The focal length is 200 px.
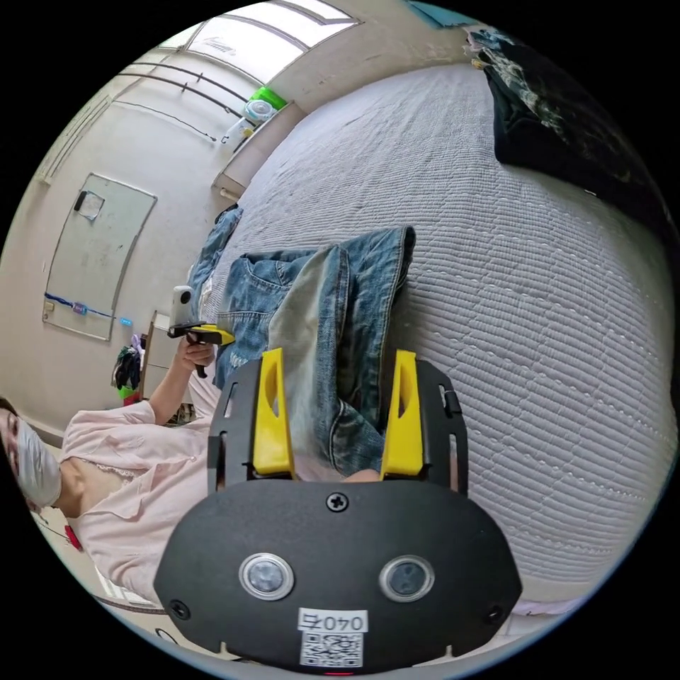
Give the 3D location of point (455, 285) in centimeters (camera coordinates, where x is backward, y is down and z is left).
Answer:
(-18.5, -6.8, -12.1)

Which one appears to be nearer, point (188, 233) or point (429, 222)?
point (429, 222)

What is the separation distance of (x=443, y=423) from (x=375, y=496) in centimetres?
4.3

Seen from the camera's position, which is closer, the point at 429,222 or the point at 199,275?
the point at 429,222

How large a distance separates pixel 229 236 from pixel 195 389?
2.663 feet

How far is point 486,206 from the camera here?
170mm

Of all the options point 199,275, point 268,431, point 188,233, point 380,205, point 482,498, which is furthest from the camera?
point 188,233

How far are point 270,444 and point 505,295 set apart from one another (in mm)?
222

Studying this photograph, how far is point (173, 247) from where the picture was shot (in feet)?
4.06

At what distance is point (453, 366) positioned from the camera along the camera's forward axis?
17.2cm

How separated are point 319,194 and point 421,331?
0.45 metres

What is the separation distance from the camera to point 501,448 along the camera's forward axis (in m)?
0.13

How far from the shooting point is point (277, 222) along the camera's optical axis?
1.687 ft

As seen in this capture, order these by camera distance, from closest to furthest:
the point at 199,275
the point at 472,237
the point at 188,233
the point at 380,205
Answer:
the point at 472,237
the point at 380,205
the point at 199,275
the point at 188,233

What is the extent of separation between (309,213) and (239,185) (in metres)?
1.50

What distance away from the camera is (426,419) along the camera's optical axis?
0.07 m

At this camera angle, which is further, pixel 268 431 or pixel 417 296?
pixel 417 296

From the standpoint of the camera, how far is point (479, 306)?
0.17m

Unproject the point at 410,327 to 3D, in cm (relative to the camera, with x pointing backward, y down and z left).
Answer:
(-20.7, -2.4, -7.5)

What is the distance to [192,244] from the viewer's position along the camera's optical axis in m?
1.34

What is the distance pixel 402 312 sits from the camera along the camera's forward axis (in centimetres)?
21.6

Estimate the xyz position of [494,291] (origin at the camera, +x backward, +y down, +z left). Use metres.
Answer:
(-0.159, -0.058, -0.152)
